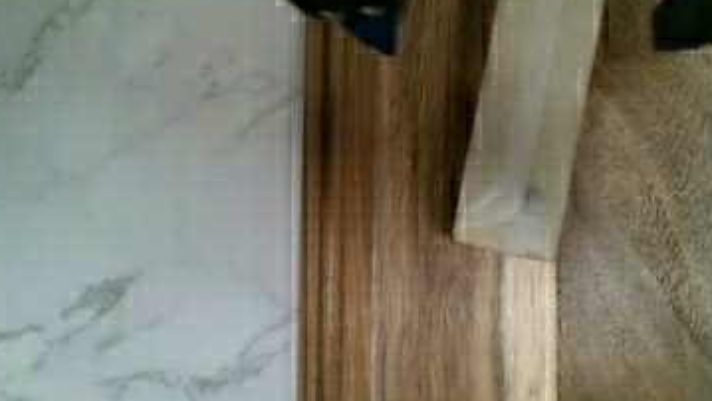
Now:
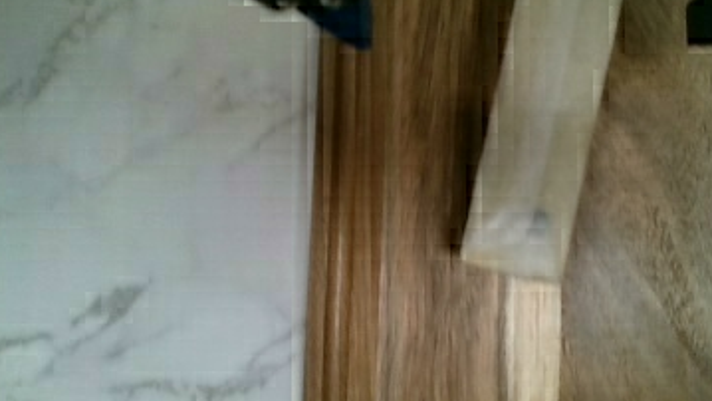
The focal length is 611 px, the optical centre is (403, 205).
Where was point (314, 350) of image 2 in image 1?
[307, 337]
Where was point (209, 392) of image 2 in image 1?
[203, 382]
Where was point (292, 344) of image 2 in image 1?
[286, 331]
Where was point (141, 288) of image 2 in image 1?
[132, 278]
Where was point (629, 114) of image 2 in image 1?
[621, 90]
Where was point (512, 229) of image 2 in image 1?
[504, 206]
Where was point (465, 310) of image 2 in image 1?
[459, 293]
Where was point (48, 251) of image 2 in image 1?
[36, 243]
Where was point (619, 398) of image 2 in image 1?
[617, 378]
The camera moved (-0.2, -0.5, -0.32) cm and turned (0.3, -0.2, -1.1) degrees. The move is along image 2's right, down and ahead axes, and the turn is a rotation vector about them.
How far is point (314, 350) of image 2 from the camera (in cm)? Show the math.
In image 1: (307, 337)
Lens distortion: small
Without the rotation = (307, 337) rotated by (-0.3, 0.2, 1.1) degrees = (307, 338)
Shift in y = 338 − 350 = -12 px
Pixels from centre = 338 − 205 = 133 px
Depth = (focal length × move down − pixels from centre × move ahead) ÷ shift = (611 × (-0.5) − 133 × (-0.32)) ÷ (-12) = (-305.5 − (-42.56)) ÷ (-12) = -262.94 ÷ (-12) = 21.9 cm
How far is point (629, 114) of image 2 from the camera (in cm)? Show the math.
In image 1: (621, 90)
Lens distortion: small
Without the rotation = (621, 90) rotated by (-0.3, 0.2, 1.1) degrees = (625, 97)
Shift in y = 97 − 114 = -17 px
Pixels from centre = 97 − 205 = -108 px
Depth = (focal length × move down − pixels from centre × move ahead) ÷ shift = (611 × (-0.5) − (-108) × (-0.32)) ÷ (-17) = (-305.5 − 34.56) ÷ (-17) = -340.06 ÷ (-17) = 20.0 cm
